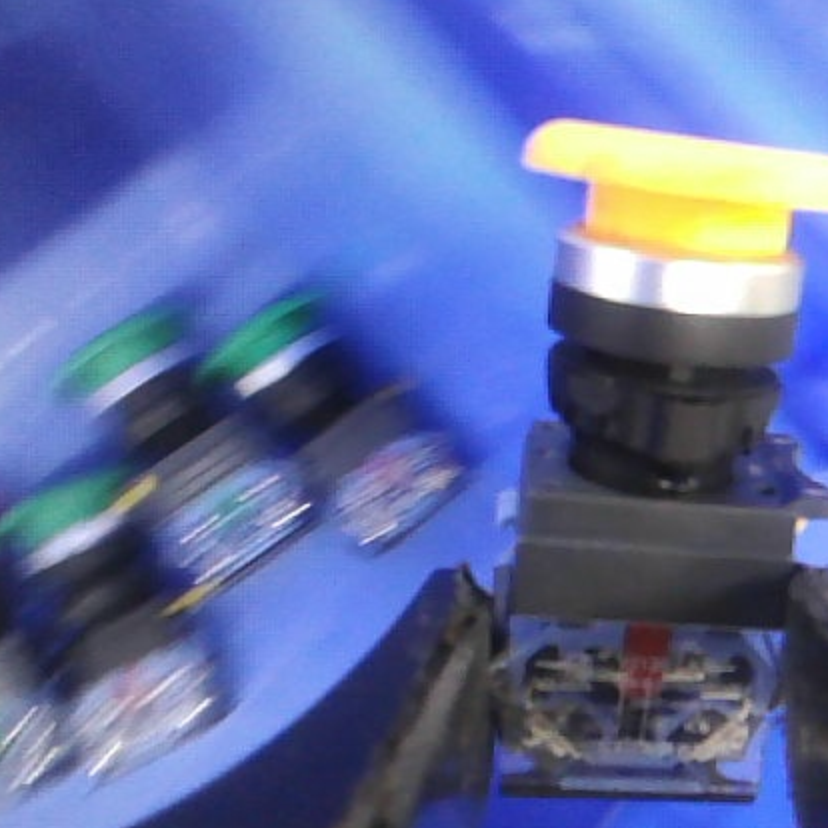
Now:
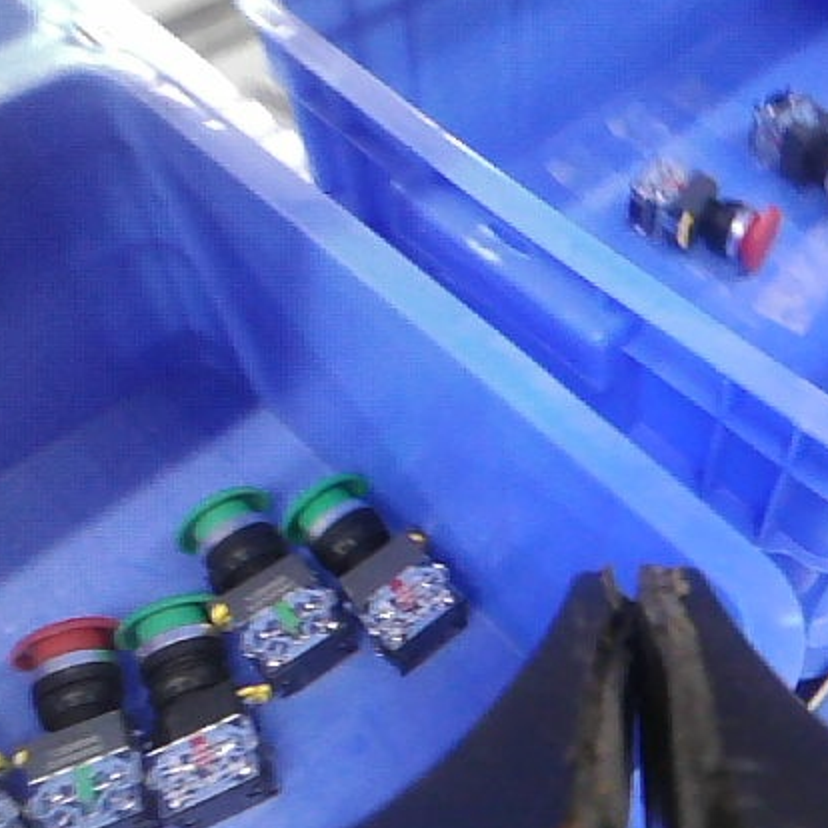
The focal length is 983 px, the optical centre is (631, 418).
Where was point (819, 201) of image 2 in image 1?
out of view
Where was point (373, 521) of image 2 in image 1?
[339, 364]
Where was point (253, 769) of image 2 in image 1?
[205, 708]
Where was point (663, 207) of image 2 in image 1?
out of view
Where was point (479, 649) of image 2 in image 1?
[480, 523]
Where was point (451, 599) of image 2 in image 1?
[449, 481]
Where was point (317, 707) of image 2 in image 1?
[277, 597]
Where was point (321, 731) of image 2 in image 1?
[285, 628]
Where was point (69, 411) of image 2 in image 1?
out of view
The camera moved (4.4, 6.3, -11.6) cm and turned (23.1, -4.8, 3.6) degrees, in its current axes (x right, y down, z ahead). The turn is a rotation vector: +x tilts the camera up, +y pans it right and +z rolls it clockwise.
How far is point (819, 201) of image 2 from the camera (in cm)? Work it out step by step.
In image 1: out of view, so can't triangulate
Depth ≈ 57.5 cm
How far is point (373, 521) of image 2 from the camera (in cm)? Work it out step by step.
In image 1: (339, 364)
Lens distortion: small
Without the rotation = (339, 364) rotated by (-23.1, 4.8, -3.6) degrees = (422, 789)
Shift in y = 789 - 521 = 268 px
Pixels from centre = 789 - 418 = 371 px
Depth = (focal length · move down - pixels from centre · move ahead) / shift = (983 · 6.3 - 371 · (-11.6)) / 268 = (6192.9 - (-4303.6)) / 268 = 10496.5 / 268 = 39.2 cm
